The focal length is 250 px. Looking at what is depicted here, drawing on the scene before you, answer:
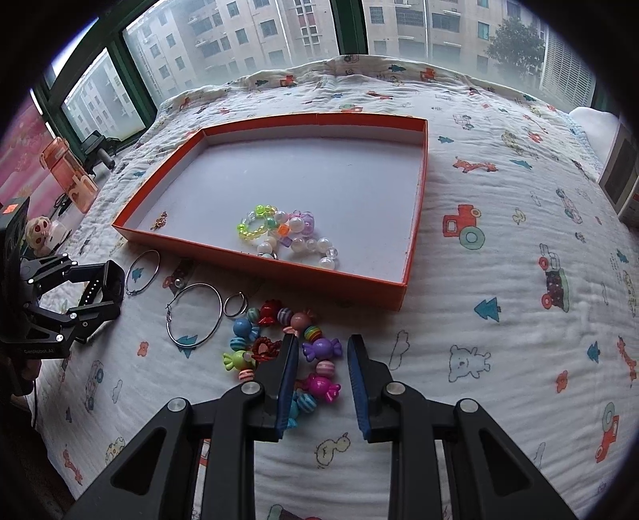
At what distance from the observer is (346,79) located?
33.2 cm

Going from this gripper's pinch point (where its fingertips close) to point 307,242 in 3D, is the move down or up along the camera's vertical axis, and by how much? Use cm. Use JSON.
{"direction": "up", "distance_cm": 5.9}

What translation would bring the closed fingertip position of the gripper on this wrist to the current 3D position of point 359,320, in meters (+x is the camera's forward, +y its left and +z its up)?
(0.006, -0.021, 0.012)

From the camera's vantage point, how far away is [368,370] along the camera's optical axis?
0.084 meters

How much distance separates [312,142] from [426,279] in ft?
0.631

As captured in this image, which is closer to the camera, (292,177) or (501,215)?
(501,215)

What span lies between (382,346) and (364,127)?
21.3 cm

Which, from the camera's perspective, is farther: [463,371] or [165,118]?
[165,118]

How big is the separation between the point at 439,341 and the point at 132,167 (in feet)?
1.845

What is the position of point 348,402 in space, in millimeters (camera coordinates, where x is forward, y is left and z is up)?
(113, -14, -63)

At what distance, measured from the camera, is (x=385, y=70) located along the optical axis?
1.047 feet

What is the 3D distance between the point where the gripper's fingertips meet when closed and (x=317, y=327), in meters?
0.010

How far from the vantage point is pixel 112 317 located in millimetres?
161

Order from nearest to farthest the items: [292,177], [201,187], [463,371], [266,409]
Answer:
[266,409], [463,371], [292,177], [201,187]

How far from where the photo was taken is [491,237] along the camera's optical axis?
14.7 cm

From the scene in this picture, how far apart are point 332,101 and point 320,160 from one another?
17.3 cm

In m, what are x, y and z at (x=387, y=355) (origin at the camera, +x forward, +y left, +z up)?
(0.122, -0.035, -0.042)

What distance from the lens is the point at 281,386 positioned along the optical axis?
0.074 meters

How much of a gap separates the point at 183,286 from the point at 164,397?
8.5cm

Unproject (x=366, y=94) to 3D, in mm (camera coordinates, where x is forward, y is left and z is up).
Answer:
(300, -70, 283)

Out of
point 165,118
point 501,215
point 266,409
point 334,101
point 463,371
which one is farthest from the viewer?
point 165,118

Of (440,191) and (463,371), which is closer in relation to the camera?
(463,371)

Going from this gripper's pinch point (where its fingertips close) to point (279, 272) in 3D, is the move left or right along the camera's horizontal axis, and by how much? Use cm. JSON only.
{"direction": "left", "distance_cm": 2.3}

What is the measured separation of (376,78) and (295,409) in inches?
19.36

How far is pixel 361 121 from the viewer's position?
0.214 metres

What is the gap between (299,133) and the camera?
24.8cm

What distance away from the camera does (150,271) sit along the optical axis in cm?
18.7
